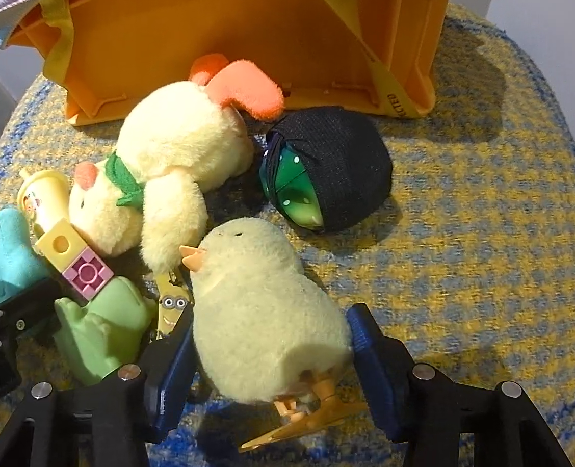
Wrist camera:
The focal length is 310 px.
Input: Give me the depth of the spot at pixel (5, 257). (Unit: cm) Leave out the unit.
Output: 11.1
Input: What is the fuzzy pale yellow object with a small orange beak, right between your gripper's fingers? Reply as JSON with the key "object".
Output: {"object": "toy chick"}
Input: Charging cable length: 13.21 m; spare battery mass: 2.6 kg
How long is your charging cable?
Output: 13.21 m
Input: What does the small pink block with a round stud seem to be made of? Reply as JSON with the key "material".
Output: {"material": "plastic"}
Input: Is the small yellow chick plush at pixel (265, 304) nearer the camera than the big yellow duck plush at pixel (179, 145) is?
Output: yep
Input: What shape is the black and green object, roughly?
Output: It is roughly round, like a ball.
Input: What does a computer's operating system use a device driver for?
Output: It uses a driver to communicate with and control a piece of hardware.
Input: how much behind the black-and-green ball at pixel (332, 170) is the surface at (70, 163)
(Unit: cm) Leave out the unit.
Output: 7.8
